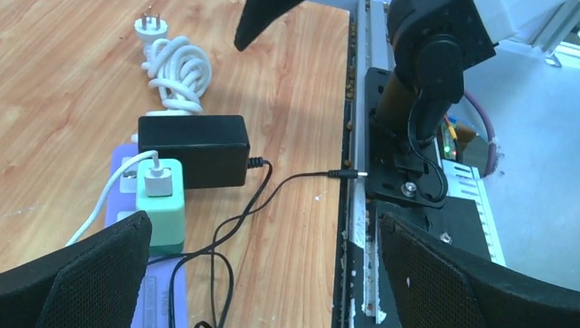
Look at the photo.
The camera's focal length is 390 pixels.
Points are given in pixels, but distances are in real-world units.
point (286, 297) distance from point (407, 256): 6.4 inches
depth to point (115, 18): 17.7 inches
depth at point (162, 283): 8.6 inches
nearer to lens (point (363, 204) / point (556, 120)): point (363, 204)
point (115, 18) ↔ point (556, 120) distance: 21.7 inches
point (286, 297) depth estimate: 10.5 inches
